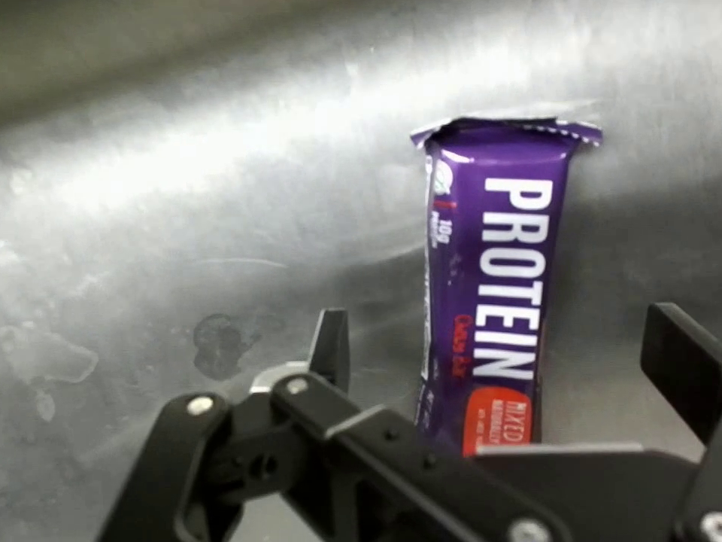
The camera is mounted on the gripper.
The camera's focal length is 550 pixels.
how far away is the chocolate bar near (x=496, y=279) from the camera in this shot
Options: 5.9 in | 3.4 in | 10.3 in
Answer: 5.9 in
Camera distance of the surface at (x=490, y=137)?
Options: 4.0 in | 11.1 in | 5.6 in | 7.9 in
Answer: 5.6 in
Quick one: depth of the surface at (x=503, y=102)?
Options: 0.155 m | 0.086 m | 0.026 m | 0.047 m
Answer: 0.155 m
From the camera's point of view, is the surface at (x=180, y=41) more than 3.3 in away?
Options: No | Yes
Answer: Yes
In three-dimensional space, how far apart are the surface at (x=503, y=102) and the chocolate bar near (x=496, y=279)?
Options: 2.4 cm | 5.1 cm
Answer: 5.1 cm
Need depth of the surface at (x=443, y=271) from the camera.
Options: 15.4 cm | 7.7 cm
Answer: 15.4 cm
